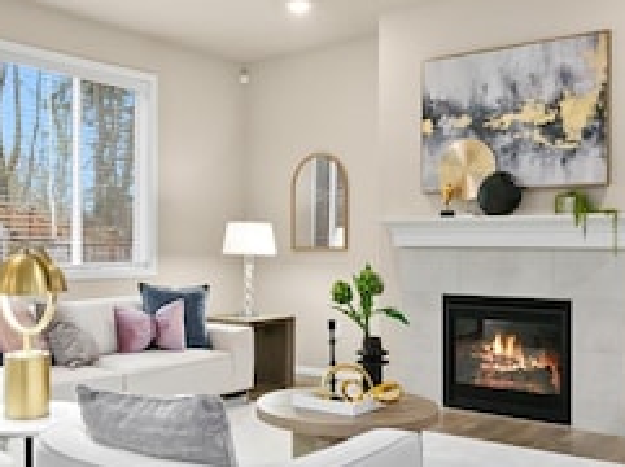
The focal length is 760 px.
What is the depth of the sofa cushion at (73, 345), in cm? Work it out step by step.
Opposite edges: (46, 344), (97, 344)
Physical span ~ 29.8 cm
Apparent span = 97 - 46 = 51 px
Distance from the camera = focal length * physical span / apparent span = 760 * 29.8 / 51 = 444.1 cm
